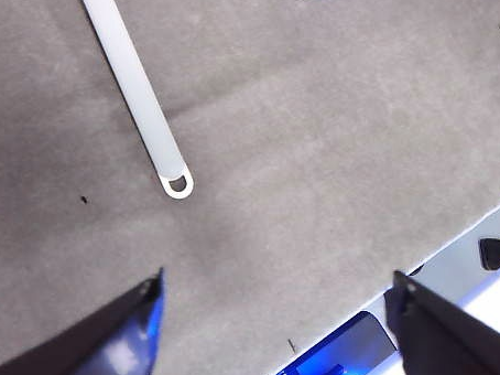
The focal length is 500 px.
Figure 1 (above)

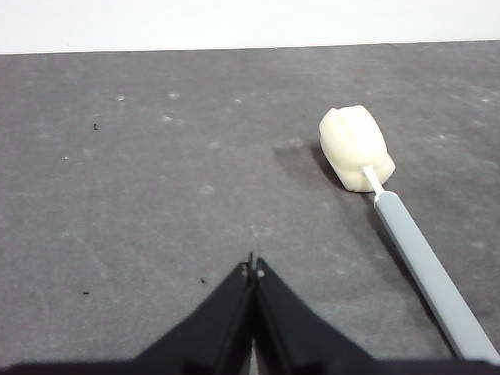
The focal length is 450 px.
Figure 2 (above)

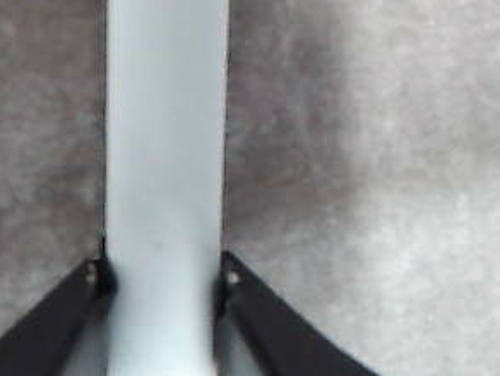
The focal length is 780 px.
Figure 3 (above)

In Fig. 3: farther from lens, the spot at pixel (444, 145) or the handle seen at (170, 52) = the spot at pixel (444, 145)
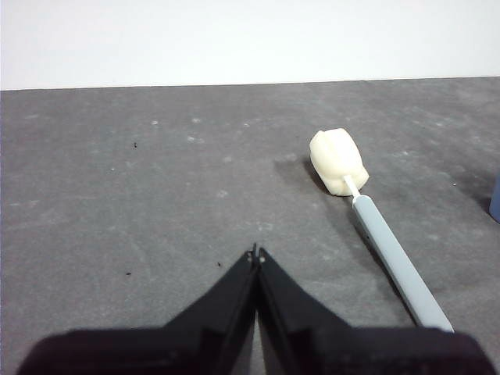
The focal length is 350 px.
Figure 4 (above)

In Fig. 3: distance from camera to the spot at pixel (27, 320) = 10.4 cm
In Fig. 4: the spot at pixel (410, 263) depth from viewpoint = 28.7 cm
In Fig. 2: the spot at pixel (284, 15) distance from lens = 73.1 cm
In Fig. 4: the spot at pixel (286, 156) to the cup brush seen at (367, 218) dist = 17.7 cm
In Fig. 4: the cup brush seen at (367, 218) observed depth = 33.1 cm
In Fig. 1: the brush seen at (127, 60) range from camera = 32.9 cm
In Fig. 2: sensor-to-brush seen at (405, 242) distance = 31.2 cm
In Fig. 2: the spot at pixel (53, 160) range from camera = 41.9 cm
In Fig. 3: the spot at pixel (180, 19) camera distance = 10.7 cm
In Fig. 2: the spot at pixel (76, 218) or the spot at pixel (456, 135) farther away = the spot at pixel (456, 135)
